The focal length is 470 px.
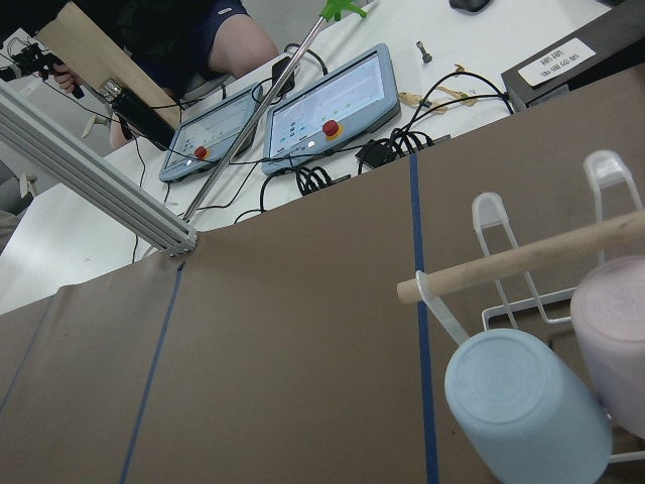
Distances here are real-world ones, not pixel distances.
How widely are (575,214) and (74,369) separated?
0.758 meters

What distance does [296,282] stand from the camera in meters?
0.584

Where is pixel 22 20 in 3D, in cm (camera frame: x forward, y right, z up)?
(113.0, -73.5, 53.7)

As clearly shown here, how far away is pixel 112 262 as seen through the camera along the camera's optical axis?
112.9cm

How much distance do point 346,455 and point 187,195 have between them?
0.823 m

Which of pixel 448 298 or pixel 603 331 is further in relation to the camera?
pixel 448 298

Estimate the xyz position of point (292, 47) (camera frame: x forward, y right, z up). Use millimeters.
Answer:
(1219, -81, 504)

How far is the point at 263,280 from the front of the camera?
620mm

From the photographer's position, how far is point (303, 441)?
456 mm

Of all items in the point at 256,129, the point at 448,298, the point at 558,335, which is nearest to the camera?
the point at 558,335

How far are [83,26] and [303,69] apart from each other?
0.579 meters

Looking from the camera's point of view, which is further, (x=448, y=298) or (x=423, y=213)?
(x=423, y=213)

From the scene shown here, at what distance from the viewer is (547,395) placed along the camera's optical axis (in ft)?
0.693

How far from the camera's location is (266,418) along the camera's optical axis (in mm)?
495

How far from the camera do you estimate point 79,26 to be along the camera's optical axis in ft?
3.840

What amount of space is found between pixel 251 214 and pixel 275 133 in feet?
0.611

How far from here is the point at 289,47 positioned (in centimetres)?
121.6

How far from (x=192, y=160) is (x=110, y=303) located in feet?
1.408

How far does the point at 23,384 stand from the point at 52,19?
33.92 inches

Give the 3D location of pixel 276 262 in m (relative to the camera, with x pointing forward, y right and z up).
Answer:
(0.625, -0.063, -0.030)

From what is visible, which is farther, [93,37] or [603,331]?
[93,37]

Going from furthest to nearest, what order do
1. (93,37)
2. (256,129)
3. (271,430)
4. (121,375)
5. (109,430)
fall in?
(93,37) → (256,129) → (121,375) → (109,430) → (271,430)

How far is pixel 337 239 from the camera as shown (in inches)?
23.05
